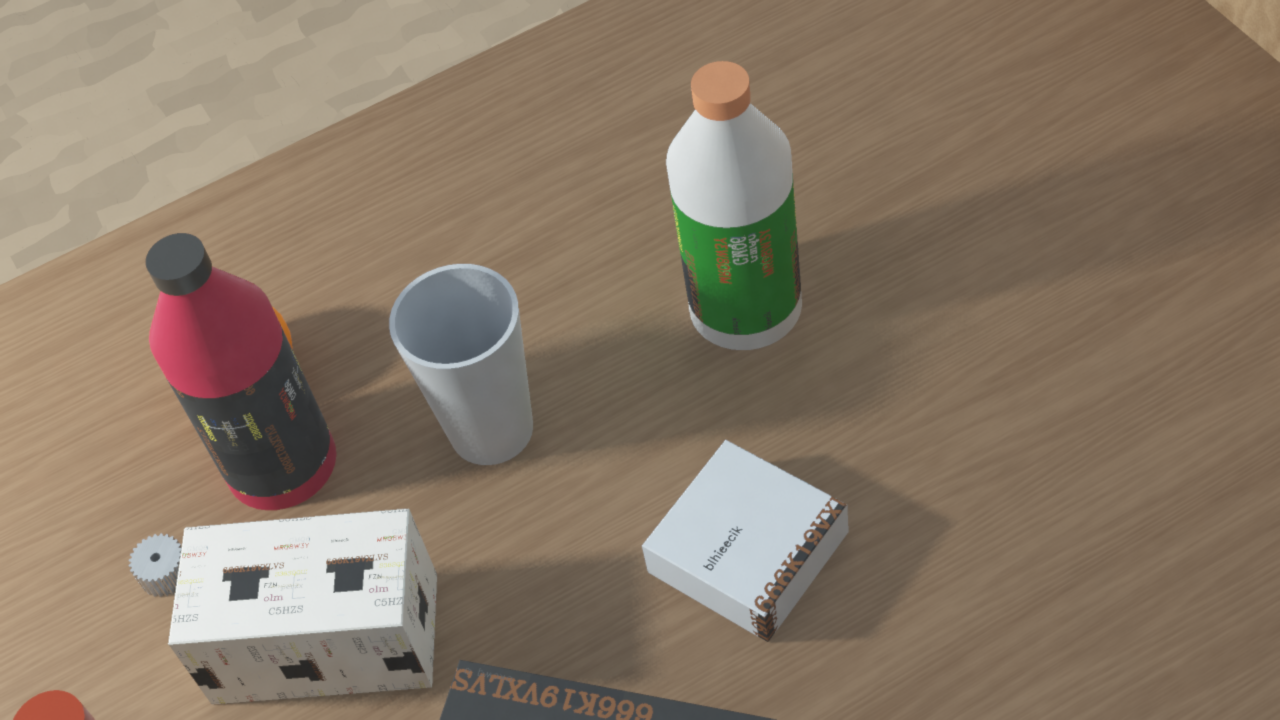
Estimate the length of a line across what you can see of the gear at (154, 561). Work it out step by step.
True size ≈ 3.2 cm
Edges: (150, 594), (158, 536)
Size in the image = sqrt((158 - 150)^2 + (594 - 536)^2) = 59 px
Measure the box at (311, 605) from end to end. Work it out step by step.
True size ≈ 13.7 cm
Edges: (172, 617), (435, 596)
Size in the image = sqrt((435 - 172)^2 + (617 - 596)^2) = 264 px
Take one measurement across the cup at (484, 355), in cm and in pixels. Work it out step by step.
True size ≈ 6.2 cm
Edges: (422, 391), (521, 335)
Size in the image = sqrt((521 - 422)^2 + (391 - 335)^2) = 114 px
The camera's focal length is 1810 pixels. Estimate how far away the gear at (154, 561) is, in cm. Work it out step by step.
Depth = focal length * true size / size in the image = 1810 * 3.2 / 59 = 98.2 cm
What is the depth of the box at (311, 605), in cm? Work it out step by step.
Depth = focal length * true size / size in the image = 1810 * 13.7 / 264 = 93.9 cm
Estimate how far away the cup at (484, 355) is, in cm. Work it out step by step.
Depth = focal length * true size / size in the image = 1810 * 6.2 / 114 = 98.4 cm
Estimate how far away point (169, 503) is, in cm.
104.5
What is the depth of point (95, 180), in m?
2.069
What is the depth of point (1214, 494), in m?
0.969
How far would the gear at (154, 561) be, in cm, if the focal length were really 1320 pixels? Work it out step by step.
Depth = focal length * true size / size in the image = 1320 * 3.2 / 59 = 71.6 cm
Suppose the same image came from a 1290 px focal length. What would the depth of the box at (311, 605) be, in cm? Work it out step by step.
Depth = focal length * true size / size in the image = 1290 * 13.7 / 264 = 66.9 cm
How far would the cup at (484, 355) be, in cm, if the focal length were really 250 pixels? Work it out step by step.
Depth = focal length * true size / size in the image = 250 * 6.2 / 114 = 13.6 cm
